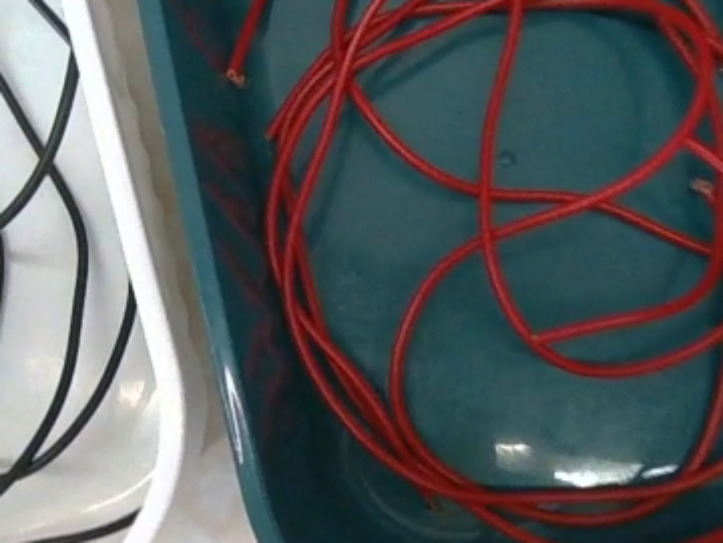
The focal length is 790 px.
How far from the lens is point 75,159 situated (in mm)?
244

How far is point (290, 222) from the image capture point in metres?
0.219

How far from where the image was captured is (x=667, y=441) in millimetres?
221

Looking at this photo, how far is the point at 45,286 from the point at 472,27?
15.1cm

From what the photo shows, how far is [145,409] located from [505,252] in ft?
0.383

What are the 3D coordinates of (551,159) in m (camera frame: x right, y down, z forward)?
(0.055, -0.032, 0.234)

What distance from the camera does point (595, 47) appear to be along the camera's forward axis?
0.779 feet

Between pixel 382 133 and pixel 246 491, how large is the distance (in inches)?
4.45

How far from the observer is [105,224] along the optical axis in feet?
0.786

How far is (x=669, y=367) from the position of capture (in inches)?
8.79

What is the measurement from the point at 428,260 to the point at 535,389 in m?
0.048

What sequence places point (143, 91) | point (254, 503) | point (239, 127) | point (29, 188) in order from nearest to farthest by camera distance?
point (254, 503) → point (29, 188) → point (239, 127) → point (143, 91)

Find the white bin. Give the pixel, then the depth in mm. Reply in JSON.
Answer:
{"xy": [149, 330], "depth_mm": 173}

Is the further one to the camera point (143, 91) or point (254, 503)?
point (143, 91)

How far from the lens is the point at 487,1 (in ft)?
0.762

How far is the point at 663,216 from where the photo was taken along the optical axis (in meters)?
0.229

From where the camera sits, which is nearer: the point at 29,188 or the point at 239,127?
the point at 29,188

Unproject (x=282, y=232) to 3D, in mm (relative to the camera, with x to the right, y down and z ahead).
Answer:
(-23, -11, 227)
